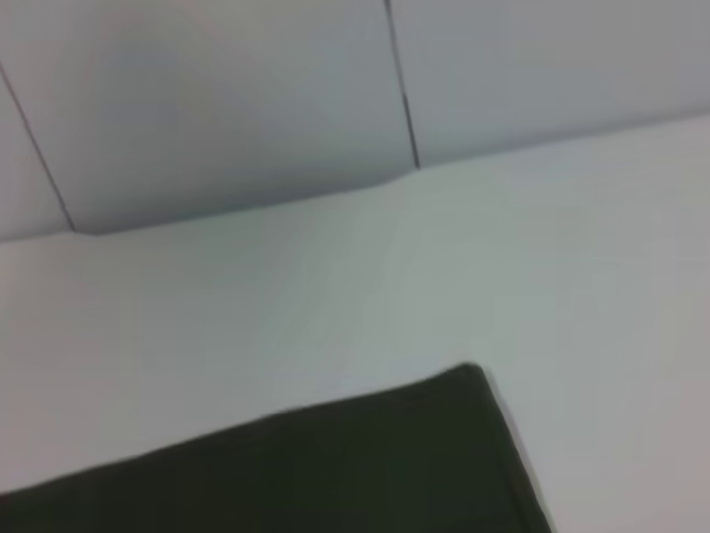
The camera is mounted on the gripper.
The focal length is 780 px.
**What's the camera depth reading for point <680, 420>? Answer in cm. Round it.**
It's 45 centimetres away.

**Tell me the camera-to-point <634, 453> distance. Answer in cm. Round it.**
It's roughly 44 centimetres from the lens.

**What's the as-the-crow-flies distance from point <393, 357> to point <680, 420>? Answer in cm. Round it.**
~19 centimetres

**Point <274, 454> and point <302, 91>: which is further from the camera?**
Point <302, 91> is more distant.

